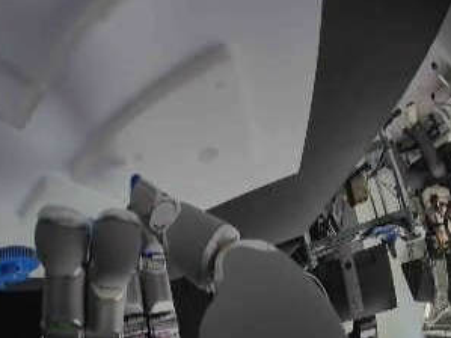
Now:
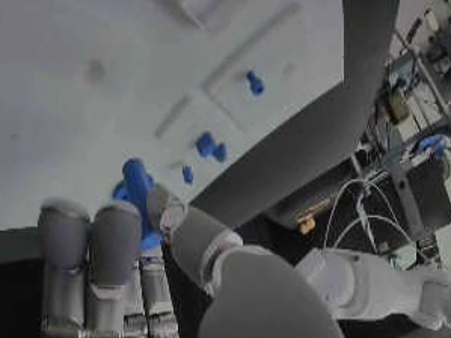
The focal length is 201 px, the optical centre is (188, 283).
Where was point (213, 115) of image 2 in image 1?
[96, 200]
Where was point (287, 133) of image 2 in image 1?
[218, 217]
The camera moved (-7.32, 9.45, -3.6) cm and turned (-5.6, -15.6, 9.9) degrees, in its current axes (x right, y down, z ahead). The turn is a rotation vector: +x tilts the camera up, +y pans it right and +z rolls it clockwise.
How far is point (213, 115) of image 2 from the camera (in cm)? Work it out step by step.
Same point in image 1: (96, 200)
Lens distortion: too large to triangulate
Depth by eye ≈ 20.2 cm
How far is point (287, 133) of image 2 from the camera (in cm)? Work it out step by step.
Same point in image 1: (218, 217)
Lens distortion: too large to triangulate
Depth by eye ≈ 29.2 cm
